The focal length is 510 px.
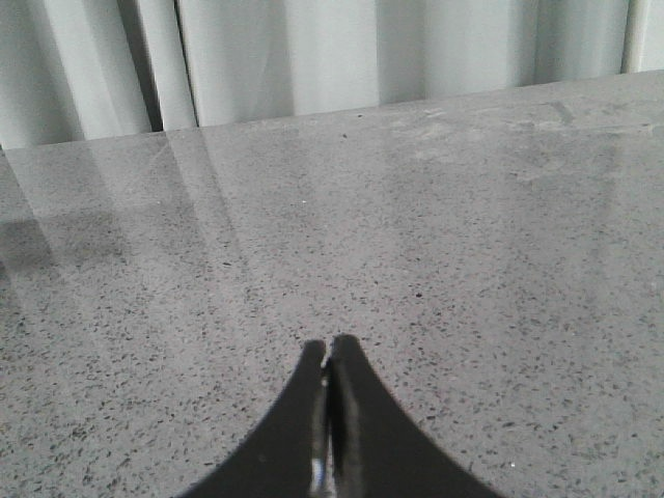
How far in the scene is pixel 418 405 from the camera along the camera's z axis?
205mm

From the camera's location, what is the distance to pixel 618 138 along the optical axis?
0.437 m

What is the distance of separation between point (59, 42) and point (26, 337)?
1.506 ft

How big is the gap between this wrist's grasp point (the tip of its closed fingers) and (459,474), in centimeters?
5.3

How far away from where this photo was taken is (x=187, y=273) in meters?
0.321

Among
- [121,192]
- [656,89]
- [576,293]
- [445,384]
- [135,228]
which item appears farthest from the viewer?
[656,89]

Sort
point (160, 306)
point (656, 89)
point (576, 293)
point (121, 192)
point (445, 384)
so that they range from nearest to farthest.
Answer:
point (445, 384) < point (576, 293) < point (160, 306) < point (121, 192) < point (656, 89)

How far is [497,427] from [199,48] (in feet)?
1.794

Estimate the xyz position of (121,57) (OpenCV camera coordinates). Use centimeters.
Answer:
(-24.7, -21.4, 61.4)

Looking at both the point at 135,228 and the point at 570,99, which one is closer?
the point at 135,228

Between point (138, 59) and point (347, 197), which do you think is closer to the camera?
point (347, 197)

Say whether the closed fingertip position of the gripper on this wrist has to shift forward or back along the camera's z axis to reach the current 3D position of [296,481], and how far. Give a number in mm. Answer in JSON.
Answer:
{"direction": "back", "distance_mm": 53}

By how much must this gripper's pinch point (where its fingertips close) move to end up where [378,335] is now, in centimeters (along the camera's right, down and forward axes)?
(2.1, 1.5, 12.9)

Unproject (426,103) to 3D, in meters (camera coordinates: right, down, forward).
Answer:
(0.119, -0.162, 0.620)

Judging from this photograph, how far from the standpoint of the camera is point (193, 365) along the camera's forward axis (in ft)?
0.793

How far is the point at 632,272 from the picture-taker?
266mm

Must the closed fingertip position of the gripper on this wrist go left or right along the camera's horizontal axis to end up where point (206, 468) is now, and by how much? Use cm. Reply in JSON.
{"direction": "left", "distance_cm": 4.8}

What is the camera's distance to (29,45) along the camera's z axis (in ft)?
2.075

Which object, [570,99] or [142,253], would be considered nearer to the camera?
[142,253]

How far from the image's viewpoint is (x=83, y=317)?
29.0 centimetres

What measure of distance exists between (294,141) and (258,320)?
0.314 m

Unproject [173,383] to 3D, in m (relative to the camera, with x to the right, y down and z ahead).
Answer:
(-0.070, 0.066, 0.233)

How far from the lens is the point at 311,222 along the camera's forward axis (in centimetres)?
36.5

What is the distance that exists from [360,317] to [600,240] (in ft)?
0.495

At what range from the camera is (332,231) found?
34.8 centimetres

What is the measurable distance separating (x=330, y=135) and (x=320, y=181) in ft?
0.424

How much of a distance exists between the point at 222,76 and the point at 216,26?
56 mm
